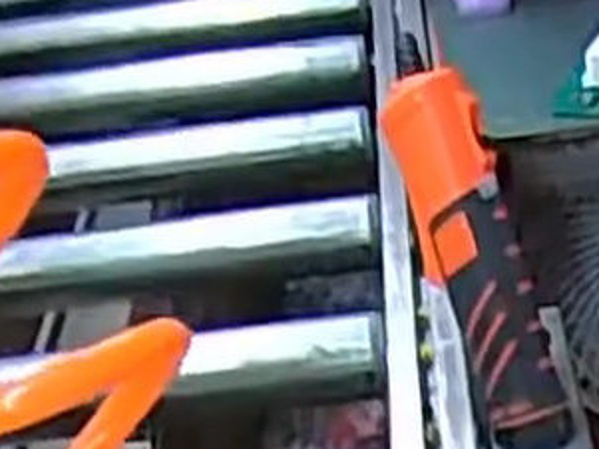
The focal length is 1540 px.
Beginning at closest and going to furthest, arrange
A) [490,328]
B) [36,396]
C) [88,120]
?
1. [36,396]
2. [490,328]
3. [88,120]

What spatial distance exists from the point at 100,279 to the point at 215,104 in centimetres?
26.8

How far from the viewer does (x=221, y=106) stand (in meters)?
1.193

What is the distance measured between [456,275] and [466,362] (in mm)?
48

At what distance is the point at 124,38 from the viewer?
1303mm

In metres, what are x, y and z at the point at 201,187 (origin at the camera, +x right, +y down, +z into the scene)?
(-0.068, -0.026, 1.104)

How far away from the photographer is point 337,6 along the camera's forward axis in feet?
4.210

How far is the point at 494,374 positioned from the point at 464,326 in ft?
0.103

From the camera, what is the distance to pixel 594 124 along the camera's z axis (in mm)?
926

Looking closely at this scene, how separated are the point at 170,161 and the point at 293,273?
0.152 m

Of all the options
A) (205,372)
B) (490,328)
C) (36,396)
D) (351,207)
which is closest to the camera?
(36,396)

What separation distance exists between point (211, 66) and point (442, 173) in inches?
19.11

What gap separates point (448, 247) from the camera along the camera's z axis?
73.5 centimetres

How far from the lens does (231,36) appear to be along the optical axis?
4.126ft

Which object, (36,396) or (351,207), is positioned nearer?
(36,396)

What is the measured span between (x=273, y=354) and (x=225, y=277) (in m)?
0.150

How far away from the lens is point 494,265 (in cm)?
73.3

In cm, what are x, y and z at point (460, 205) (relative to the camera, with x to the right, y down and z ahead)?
(7.7, -0.9, 73.8)

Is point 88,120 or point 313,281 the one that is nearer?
point 313,281

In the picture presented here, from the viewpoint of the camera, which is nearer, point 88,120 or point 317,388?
point 317,388

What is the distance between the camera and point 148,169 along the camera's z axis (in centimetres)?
108.2

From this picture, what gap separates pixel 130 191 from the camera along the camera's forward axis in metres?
1.096

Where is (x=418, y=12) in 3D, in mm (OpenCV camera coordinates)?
(91, -161, 1169)
